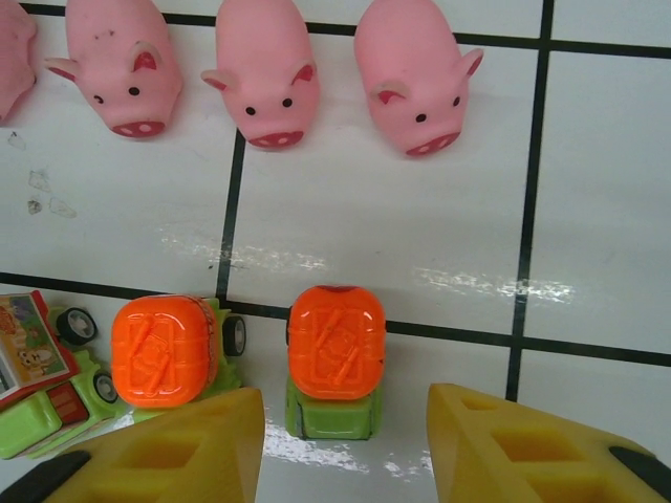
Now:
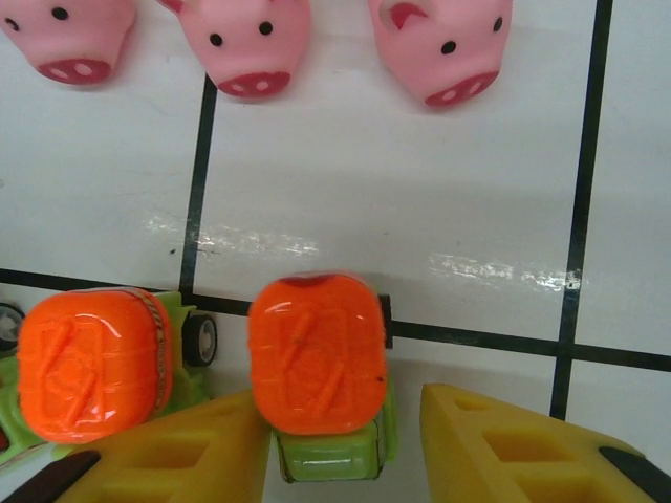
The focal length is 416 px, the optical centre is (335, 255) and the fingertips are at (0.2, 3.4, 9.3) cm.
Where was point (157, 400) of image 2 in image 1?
[209, 377]
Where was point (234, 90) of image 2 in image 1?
[260, 143]
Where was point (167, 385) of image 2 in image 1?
[214, 367]
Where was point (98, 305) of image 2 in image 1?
[169, 306]
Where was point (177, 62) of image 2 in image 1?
[214, 119]
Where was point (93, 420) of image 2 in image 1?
[168, 389]
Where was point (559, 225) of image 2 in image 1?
[511, 245]
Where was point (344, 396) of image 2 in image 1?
[356, 371]
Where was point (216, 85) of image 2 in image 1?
[246, 139]
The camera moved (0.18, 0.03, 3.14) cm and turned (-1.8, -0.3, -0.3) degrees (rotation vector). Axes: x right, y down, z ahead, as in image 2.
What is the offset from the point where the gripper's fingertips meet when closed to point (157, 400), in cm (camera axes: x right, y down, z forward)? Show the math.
Same point in image 1: (209, 377)
Lens distortion: small
Corrected for the turn = (209, 377) rotated by (1.8, 0.3, 0.3) degrees = (212, 362)
Shift in x = 212 - 157 = 55 px
Pixels from centre = 212 - 335 = -123 px
Depth = (focal length * move right - pixels from centre * move ahead) / shift = (416 * 0.18 - (-123) * 3.14) / 55 = (74.88 - (-386.22)) / 55 = 461.1 / 55 = 8.4 cm
Right of the camera = (x - centre x) * depth / focal length = (157 - 335) * 8.4 / 416 = -3.6 cm
Down from the camera = (y - centre y) * depth / focal length = (400 - 255) * 8.4 / 416 = 2.9 cm
Offset = (right, down, depth) - fingertips = (-3.6, 2.9, 8.4) - (0.2, 3.4, 9.3) = (-3.8, -0.5, -0.9) cm
Between the fingers? maybe
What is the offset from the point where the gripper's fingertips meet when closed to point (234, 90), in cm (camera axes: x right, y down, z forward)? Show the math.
Same point in image 1: (260, 143)
Lens distortion: small
Corrected for the turn = (260, 143) rotated by (1.8, 0.3, 0.3) degrees = (262, 129)
Shift in y = 129 - 90 = 39 px
Pixels from centre = 129 - 255 = -126 px
Depth = (focal length * move down - pixels from centre * move ahead) / shift = (416 * 0.03 - (-126) * 3.14) / 39 = (12.48 - (-395.64)) / 39 = 408.12 / 39 = 10.5 cm
Right of the camera = (x - centre x) * depth / focal length = (234 - 335) * 10.5 / 416 = -2.5 cm
Down from the camera = (y - centre y) * depth / focal length = (90 - 255) * 10.5 / 416 = -4.2 cm
Offset = (right, down, depth) - fingertips = (-2.5, -4.2, 10.5) - (0.2, 3.4, 9.3) = (-2.7, -7.6, 1.2) cm
Between the fingers? no
